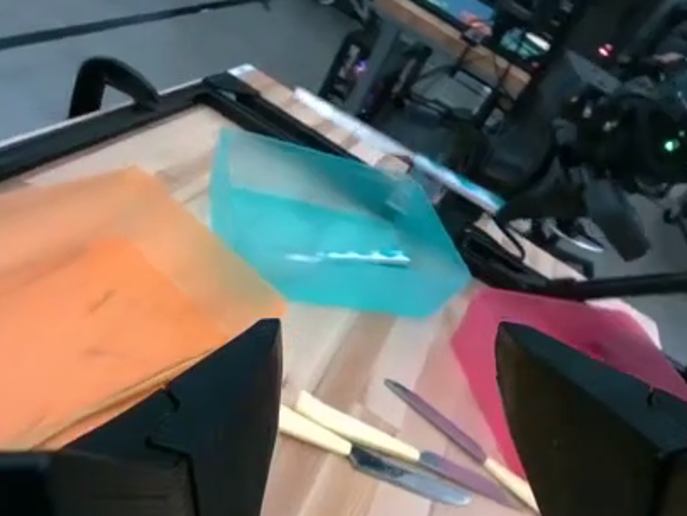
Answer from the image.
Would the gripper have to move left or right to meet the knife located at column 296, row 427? Left.
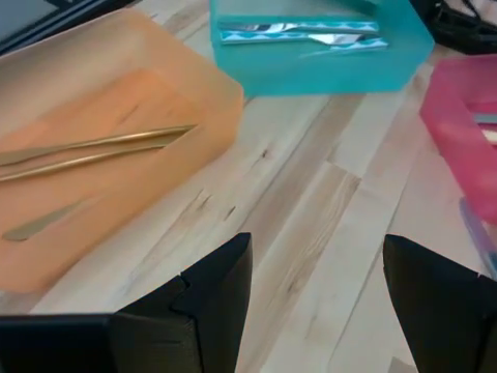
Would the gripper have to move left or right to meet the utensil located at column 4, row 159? Left.
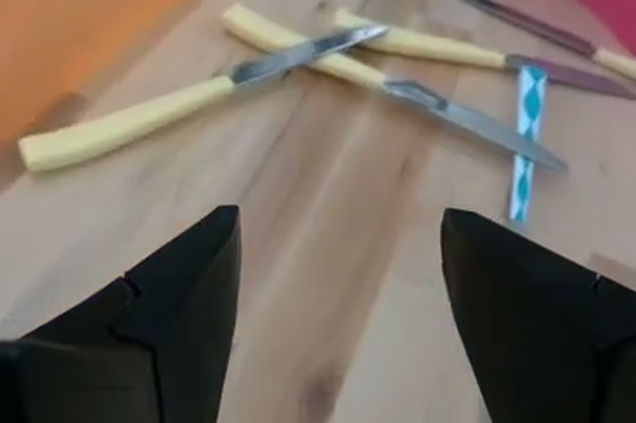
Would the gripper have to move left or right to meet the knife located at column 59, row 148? Left.
